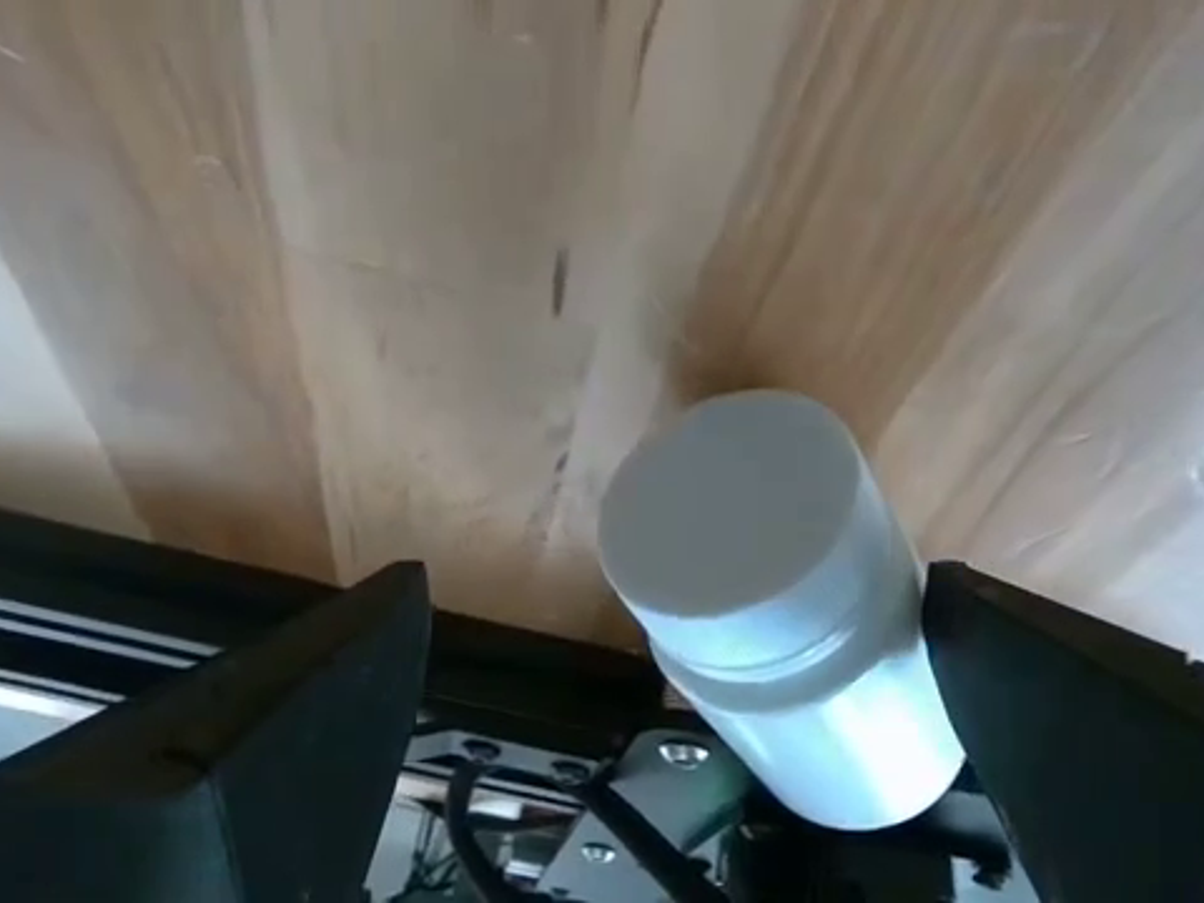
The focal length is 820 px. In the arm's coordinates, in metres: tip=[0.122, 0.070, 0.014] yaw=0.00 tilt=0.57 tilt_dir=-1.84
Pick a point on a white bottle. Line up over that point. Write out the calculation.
White bottle: at (761, 568)
Spot straight below the gripper: (692, 590)
Offset right in the image: about 0.007 m
Offset up in the image: about 0.013 m
Image right, in the arm's axes = (cos(yaw), sin(yaw)) = (cos(0.00), sin(0.00)) = (1.000, 0.000)
Image up, in the arm's axes = (-sin(yaw), cos(yaw)) = (0.000, 1.000)
Move = offset right * image right + offset up * image up = 0.007 * (1.000, 0.000) + 0.013 * (0.000, 1.000) = (0.007, 0.013) m
Goal = tip + move = (0.122, 0.070) + (0.007, 0.013) = (0.129, 0.083) m
Distance to move = sqrt(0.007^2 + 0.013^2) = 0.015 m
Lined up before the move (within 0.02 m)? 0.015 < 0.02, so yes
